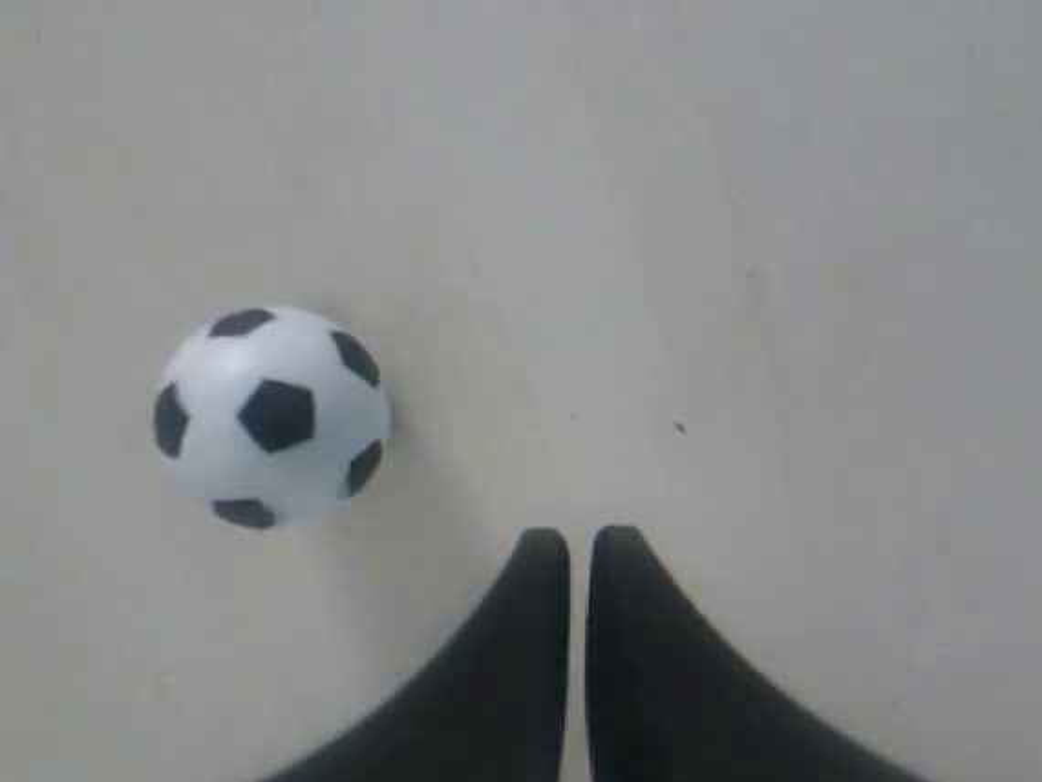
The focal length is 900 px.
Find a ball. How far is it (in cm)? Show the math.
Pixel: (269, 402)
Endpoints: (192, 335), (351, 494)
Size in the image = √((351 − 192)² + (494 − 335)²) = 225 px
True size ≈ 3.4 cm
Distance = focal length × true size ÷ size in the image = 900 × 3.4 ÷ 225 = 13.6 cm
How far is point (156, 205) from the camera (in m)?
0.16
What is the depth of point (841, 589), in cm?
15.0
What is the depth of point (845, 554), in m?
0.15
